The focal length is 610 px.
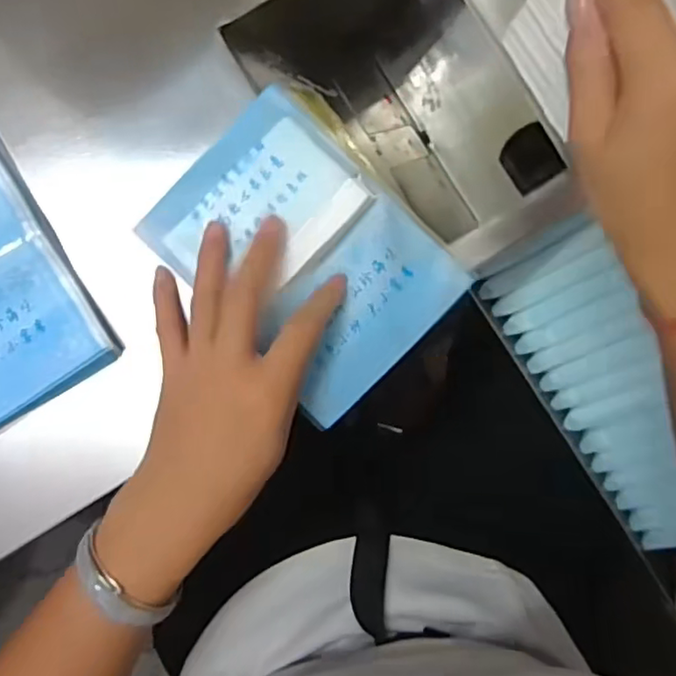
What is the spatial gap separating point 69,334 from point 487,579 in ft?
0.99

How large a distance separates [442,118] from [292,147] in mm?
214

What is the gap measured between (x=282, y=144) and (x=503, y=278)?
19.5 centimetres

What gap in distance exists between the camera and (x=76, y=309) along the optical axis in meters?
0.33

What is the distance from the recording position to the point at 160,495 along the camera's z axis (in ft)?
1.00

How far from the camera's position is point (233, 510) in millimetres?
306

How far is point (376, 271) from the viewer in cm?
34.4

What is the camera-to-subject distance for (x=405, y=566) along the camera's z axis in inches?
16.40

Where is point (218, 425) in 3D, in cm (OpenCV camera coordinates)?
(-6.1, 4.4, 30.5)

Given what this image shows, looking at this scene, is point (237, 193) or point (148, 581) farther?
point (237, 193)

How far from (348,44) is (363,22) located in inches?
0.77

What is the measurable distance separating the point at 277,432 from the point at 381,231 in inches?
4.89

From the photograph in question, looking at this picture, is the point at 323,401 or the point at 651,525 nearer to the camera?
the point at 323,401

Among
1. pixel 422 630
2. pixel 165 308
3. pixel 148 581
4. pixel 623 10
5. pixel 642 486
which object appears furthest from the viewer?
pixel 642 486

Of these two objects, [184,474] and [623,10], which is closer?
[623,10]

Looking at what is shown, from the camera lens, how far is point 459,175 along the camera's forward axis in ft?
1.68

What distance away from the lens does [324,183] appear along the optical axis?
0.34 m

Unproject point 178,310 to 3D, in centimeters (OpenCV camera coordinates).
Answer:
(-8.9, -1.5, 33.4)

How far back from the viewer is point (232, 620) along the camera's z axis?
1.366 feet

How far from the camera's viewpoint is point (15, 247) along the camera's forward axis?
324 millimetres

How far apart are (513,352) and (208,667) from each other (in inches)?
12.07

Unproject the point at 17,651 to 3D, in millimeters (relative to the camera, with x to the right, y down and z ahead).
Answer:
(-162, 159, 297)

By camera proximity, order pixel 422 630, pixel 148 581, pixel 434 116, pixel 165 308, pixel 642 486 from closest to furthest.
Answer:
pixel 148 581
pixel 165 308
pixel 422 630
pixel 642 486
pixel 434 116
